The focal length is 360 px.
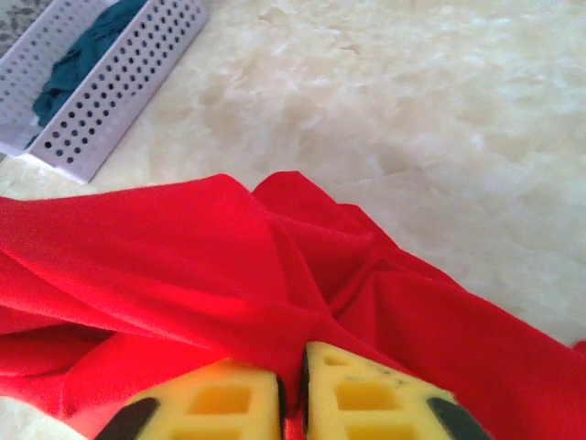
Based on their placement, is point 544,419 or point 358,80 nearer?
point 544,419

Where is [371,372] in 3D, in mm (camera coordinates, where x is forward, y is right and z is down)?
(73, 16, 30)

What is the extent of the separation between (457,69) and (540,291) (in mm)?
216

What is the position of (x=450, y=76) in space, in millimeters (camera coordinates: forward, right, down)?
(335, 148, -138)

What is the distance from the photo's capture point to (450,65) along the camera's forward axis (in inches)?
13.41

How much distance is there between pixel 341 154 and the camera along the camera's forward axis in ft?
1.117

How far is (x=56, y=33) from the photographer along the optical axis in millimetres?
579

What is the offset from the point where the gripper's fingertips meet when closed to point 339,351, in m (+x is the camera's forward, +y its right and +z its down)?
(-0.010, 0.010, -0.006)

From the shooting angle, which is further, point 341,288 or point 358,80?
point 358,80

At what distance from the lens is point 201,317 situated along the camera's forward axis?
0.266ft

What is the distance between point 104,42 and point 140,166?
22.0 cm

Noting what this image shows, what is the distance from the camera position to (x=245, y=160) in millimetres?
380

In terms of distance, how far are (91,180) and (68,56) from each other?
0.227 m

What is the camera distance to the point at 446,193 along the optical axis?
0.287 metres

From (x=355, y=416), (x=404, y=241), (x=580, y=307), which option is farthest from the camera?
(x=404, y=241)

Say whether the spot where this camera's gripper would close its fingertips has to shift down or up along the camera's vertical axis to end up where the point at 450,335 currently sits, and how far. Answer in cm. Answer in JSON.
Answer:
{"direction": "down", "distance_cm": 3.1}

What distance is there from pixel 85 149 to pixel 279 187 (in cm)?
28.3

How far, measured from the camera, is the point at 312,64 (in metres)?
0.411

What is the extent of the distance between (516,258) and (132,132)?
45.9cm

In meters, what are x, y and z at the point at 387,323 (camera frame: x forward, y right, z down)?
(0.223, 0.059, 0.062)

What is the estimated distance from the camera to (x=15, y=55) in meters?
0.545

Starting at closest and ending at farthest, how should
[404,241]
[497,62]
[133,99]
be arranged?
[404,241], [497,62], [133,99]

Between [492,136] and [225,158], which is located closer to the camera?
[492,136]

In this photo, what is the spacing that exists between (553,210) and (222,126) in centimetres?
33.2

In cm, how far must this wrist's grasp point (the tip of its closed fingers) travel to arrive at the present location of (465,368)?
15.4

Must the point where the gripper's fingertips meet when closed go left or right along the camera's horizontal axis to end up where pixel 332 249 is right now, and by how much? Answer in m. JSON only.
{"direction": "right", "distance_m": 0.025}

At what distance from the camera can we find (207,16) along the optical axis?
0.533 metres
